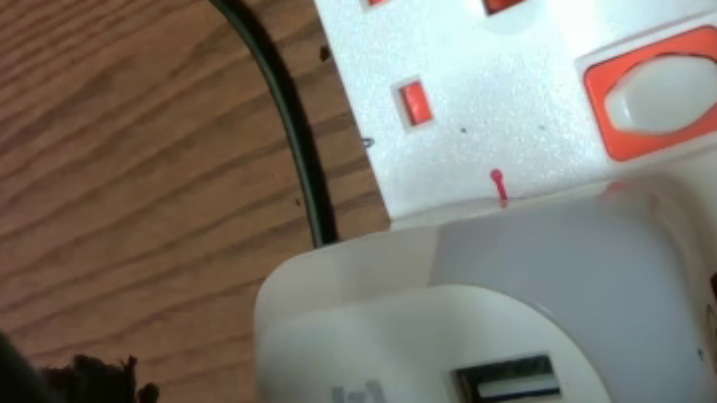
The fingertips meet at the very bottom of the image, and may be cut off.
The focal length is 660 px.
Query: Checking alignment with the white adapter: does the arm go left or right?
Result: right
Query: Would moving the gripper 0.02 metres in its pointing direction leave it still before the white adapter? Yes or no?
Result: yes
